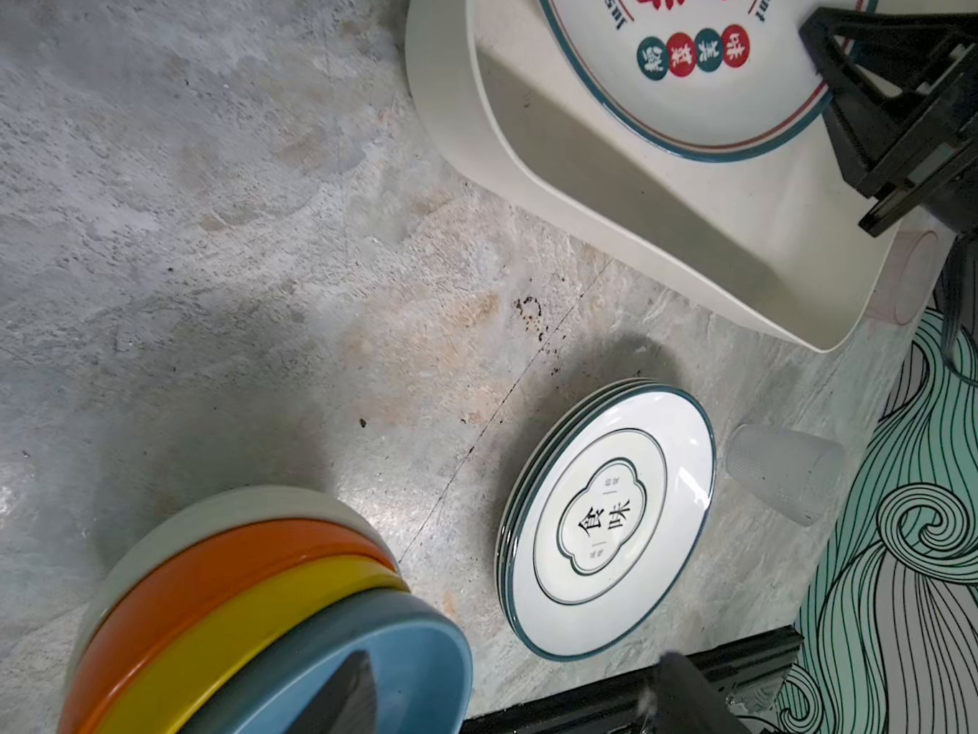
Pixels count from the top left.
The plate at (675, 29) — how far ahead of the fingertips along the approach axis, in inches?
8.9 inches
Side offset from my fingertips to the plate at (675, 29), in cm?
Right by 8.3 centimeters
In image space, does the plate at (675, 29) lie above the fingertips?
Yes
